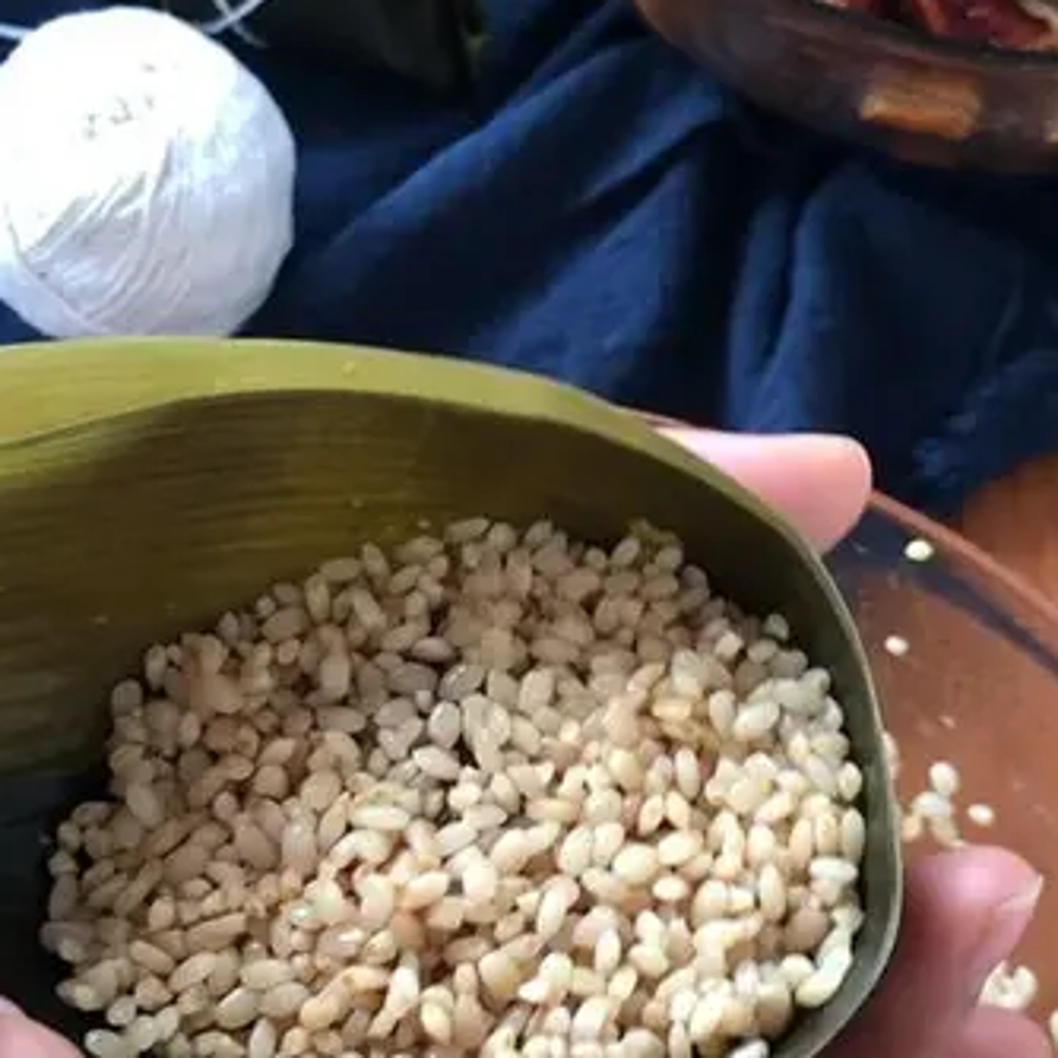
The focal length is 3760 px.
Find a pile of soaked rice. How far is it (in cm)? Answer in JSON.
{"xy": [464, 856], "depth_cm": 42.4}
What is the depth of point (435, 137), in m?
0.58
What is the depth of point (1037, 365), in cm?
55.6
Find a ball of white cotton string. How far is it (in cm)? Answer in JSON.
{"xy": [125, 178], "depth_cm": 53.9}
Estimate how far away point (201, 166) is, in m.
0.54
